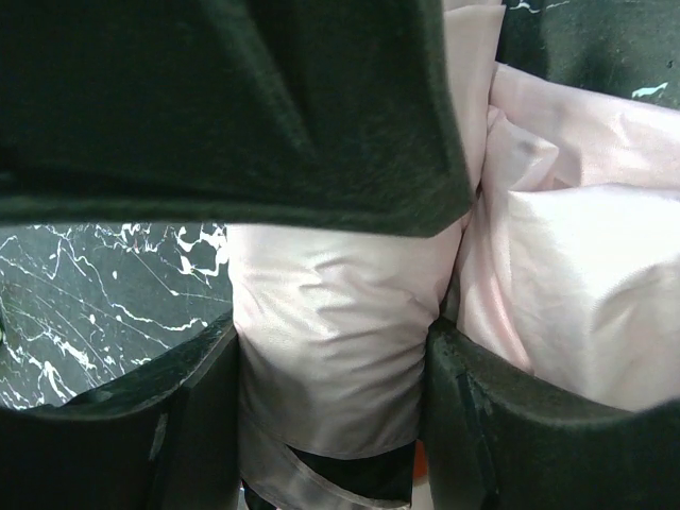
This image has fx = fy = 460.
- Between point (291, 394) and point (171, 394), which is further from where the shot was taken?
- Point (291, 394) is farther.
- Give the depth of point (559, 303) relative to the camera. No need to be exact.
- Estimated at 0.11 m.
- Depth reading at point (407, 284)? No need to be exact.
- Depth: 0.10 m.
- Are the camera and point (268, 435) separated by more than 0.05 m?
- yes
- What depth does the camera see point (419, 250) at? No need to be exact.
- Looks like 0.10 m.
- How far apart, point to point, are point (407, 284) and point (291, 394)? No need to be exact.
- Straight line: 0.04 m.
- How far does the camera sit from point (305, 350)? No need to be exact.
- Around 0.10 m.
- How far are point (171, 394) and point (268, 435) from each other? No need to be exact.
- It's about 0.04 m.
